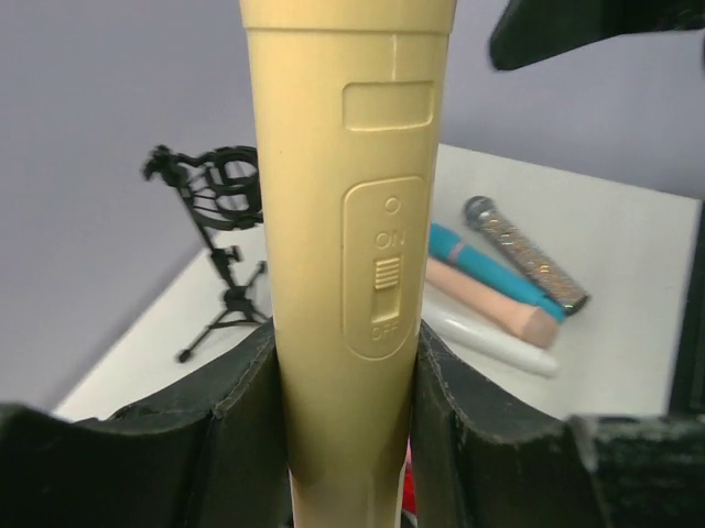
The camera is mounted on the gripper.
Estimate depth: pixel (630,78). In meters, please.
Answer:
0.693 m.
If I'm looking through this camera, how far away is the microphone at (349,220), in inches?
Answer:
3.2 in from the camera.
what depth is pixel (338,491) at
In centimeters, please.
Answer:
Depth: 11.8 cm.
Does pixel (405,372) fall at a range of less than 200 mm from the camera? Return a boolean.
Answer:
True
